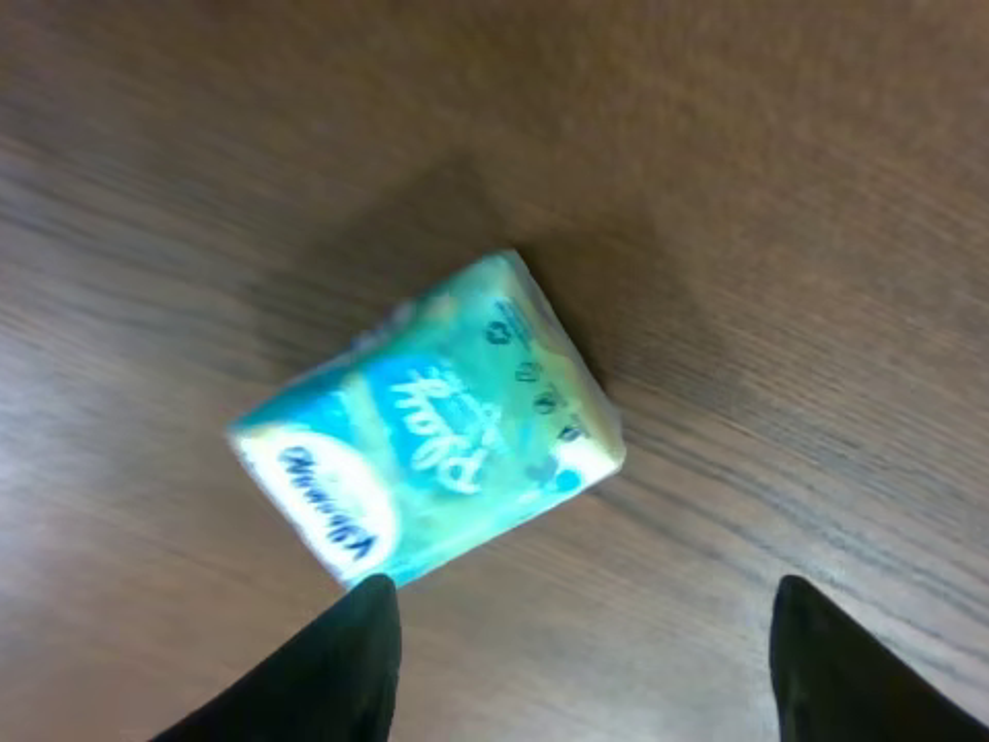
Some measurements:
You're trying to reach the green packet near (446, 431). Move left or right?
Left.
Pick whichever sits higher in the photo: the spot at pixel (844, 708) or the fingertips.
The fingertips.
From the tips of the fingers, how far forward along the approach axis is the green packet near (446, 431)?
4.6 cm.
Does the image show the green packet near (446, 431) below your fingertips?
No.
